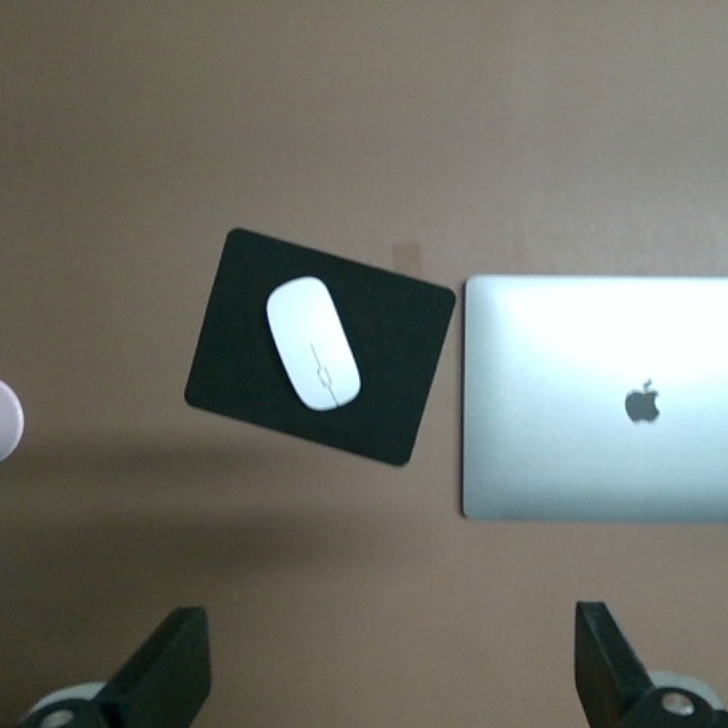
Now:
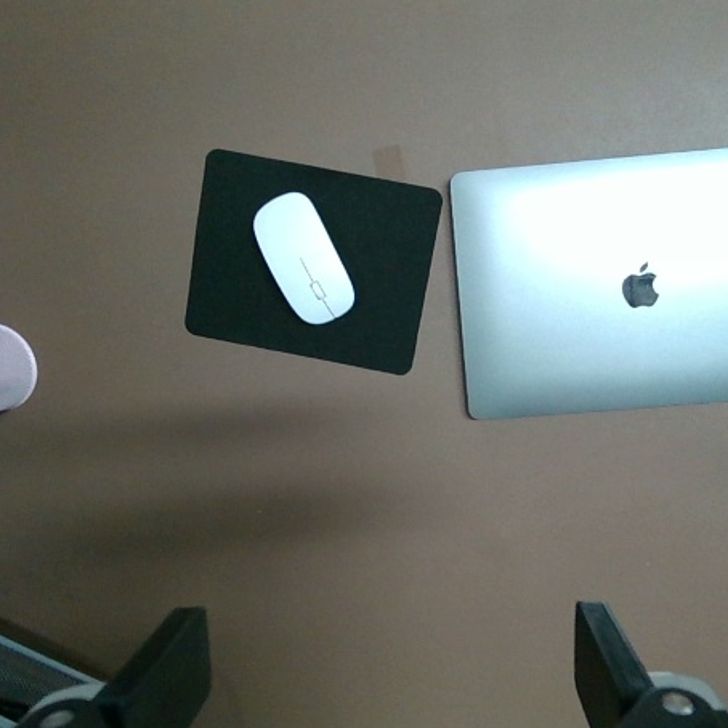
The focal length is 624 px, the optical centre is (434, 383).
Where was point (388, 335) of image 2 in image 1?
[390, 427]
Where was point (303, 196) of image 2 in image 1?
[320, 282]
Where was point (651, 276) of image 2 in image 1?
[654, 394]
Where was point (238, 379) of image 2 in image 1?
[231, 456]
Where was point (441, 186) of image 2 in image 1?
[457, 286]
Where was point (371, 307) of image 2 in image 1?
[375, 397]
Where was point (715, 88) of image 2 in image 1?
[725, 222]
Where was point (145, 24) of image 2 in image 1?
[183, 104]
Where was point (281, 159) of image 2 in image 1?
[301, 245]
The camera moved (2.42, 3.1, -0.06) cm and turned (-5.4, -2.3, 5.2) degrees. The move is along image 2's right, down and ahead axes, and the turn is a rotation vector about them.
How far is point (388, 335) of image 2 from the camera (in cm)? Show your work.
Match in image 1: (390, 427)
Lens distortion: small
Corrected for the turn = (390, 427) rotated by (5.4, 2.3, -5.2) degrees = (417, 371)
Shift in y = 371 − 335 = 36 px
Pixels from centre = 371 − 383 = -12 px
Depth = (focal length × move down − pixels from centre × move ahead) ÷ shift = (624 × 3.1 − (-12) × (-0.06)) ÷ 36 = (1934.4 − 0.72) ÷ 36 = 1933.68 ÷ 36 = 53.7 cm
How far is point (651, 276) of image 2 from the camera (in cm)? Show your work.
Match in image 1: (654, 394)
Lens distortion: small
Corrected for the turn = (654, 394) rotated by (5.4, 2.3, -5.2) degrees = (681, 313)
Shift in y = 313 − 276 = 37 px
Pixels from centre = 313 − 383 = -70 px
Depth = (focal length × move down − pixels from centre × move ahead) ÷ shift = (624 × 3.1 − (-70) × (-0.06)) ÷ 37 = (1934.4 − 4.2) ÷ 37 = 1930.2 ÷ 37 = 52.2 cm
